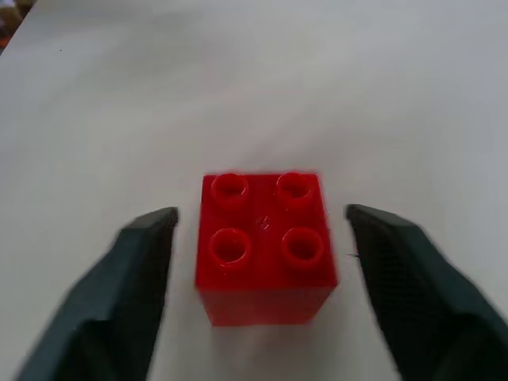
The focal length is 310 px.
How far does the cube lie from the point of view of this shot?
A) 0.044m
B) 0.024m
C) 0.013m
D) 0.081m

D

teleop here, will the cube fit between the pads at 0.08m open?
A) No
B) Yes

B

